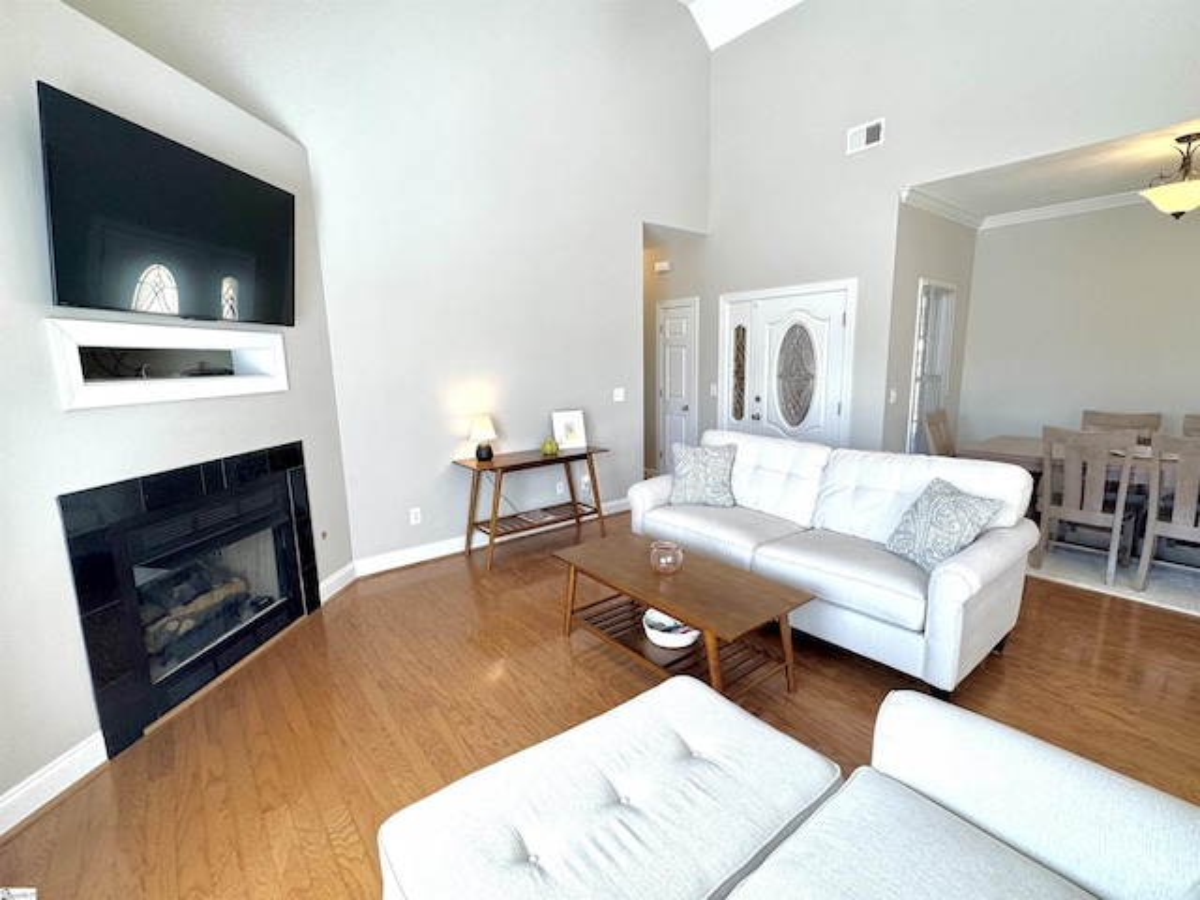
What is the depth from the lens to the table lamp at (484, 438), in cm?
401.2
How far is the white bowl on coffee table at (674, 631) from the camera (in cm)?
246.5
